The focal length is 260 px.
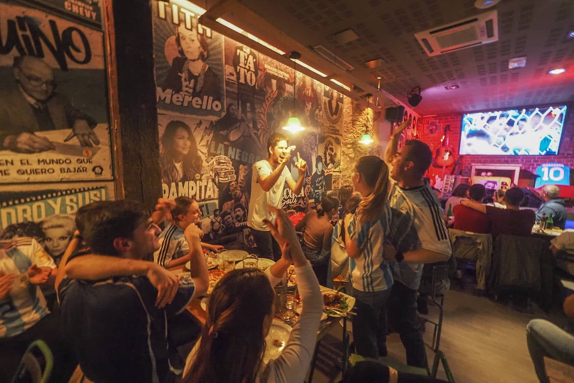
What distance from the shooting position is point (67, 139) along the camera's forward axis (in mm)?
2043

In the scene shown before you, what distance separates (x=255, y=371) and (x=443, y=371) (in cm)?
251

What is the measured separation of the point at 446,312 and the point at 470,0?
139 inches

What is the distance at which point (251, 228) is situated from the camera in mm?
3301

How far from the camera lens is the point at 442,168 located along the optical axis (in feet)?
26.7

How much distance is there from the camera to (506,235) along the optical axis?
3.38m

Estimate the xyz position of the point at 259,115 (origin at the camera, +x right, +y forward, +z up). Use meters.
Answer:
(-0.39, 3.69, 1.09)

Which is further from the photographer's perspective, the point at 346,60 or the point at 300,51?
the point at 346,60

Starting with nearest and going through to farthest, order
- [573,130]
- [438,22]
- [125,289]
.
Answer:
[125,289] < [438,22] < [573,130]

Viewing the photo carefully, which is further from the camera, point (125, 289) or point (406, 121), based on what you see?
point (406, 121)

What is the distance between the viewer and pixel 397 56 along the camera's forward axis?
12.4 ft

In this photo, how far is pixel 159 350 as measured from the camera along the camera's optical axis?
1.22 m

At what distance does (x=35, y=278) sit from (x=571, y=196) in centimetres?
1003

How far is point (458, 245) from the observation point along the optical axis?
3.81 meters

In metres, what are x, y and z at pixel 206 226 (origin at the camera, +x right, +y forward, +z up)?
(-1.00, 3.16, -0.43)

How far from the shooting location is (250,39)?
2.73 meters

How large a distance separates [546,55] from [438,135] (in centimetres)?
457

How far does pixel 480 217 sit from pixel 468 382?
2181 mm

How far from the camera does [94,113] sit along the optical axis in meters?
2.15

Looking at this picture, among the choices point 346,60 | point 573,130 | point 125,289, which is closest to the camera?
point 125,289

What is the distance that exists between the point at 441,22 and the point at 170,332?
390 cm

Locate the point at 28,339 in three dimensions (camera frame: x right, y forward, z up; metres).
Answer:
(-1.83, 1.81, -1.04)

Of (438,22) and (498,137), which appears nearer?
(438,22)
